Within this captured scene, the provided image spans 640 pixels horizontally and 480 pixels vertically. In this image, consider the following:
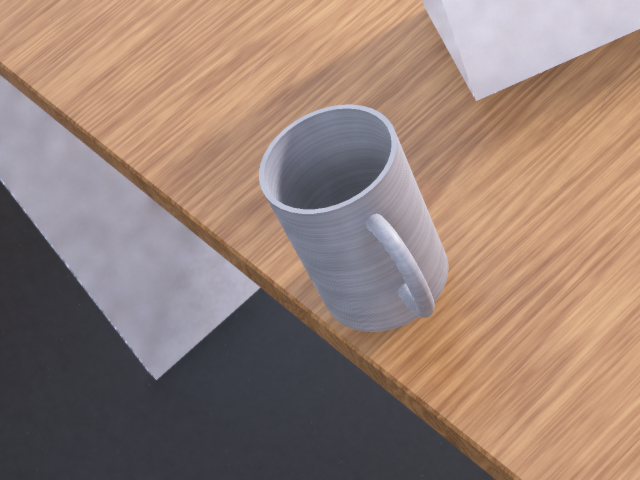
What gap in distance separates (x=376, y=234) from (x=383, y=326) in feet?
0.296

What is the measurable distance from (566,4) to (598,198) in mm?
131

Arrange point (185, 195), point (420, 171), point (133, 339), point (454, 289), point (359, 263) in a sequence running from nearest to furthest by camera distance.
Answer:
point (359, 263) < point (454, 289) < point (420, 171) < point (185, 195) < point (133, 339)

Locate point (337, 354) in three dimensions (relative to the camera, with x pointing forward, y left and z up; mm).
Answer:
(1909, -26, -172)

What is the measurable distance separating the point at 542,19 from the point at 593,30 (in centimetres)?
3.9

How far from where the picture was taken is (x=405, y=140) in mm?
823

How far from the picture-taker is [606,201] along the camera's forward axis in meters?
0.737

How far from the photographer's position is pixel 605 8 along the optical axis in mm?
797

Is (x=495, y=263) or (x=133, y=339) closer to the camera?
(x=495, y=263)

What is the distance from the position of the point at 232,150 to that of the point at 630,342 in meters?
0.322

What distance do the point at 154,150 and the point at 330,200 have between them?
0.199 metres

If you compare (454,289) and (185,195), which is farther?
(185,195)

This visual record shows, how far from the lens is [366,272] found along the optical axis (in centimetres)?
69.1

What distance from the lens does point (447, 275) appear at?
741mm

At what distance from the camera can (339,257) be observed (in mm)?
682

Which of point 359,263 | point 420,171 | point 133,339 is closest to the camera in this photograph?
point 359,263

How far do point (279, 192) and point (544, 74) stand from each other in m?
0.217

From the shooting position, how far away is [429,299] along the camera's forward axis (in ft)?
2.189

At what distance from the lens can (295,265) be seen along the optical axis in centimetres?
78.6

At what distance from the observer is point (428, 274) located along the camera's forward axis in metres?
0.718

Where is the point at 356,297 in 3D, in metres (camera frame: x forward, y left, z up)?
(0.708, -0.020, -0.032)

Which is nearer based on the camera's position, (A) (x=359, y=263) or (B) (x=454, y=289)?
(A) (x=359, y=263)

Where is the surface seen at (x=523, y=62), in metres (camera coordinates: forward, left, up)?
(0.811, -0.130, 0.113)
